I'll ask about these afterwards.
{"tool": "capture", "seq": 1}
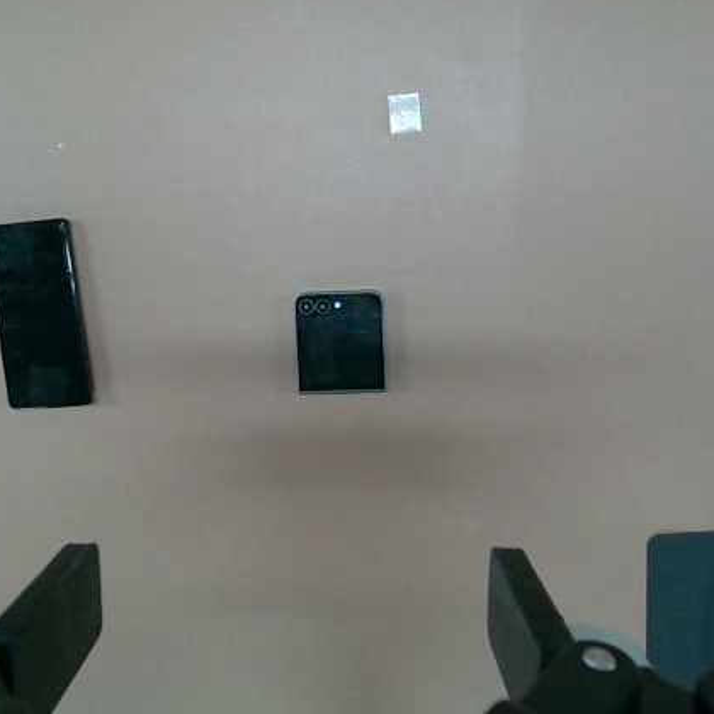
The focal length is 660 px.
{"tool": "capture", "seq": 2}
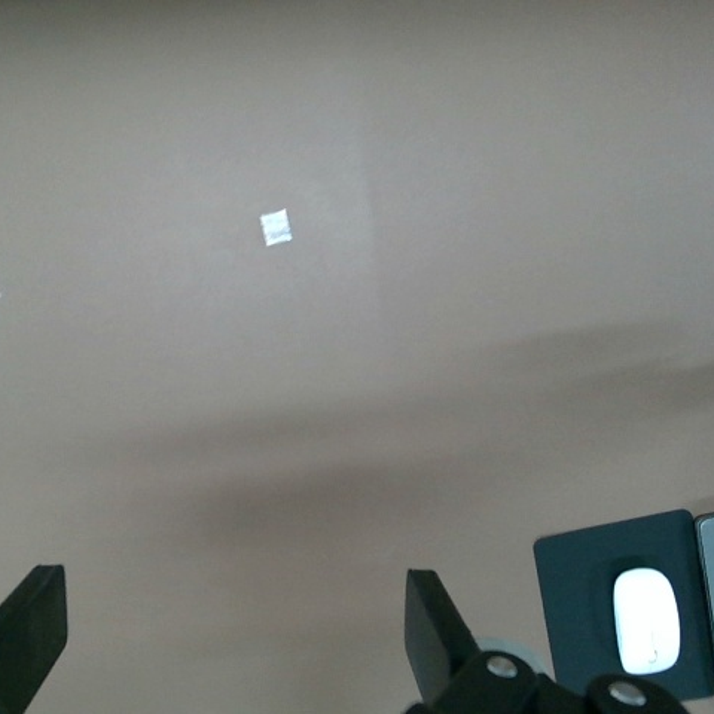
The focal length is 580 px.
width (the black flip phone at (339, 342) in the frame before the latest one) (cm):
7
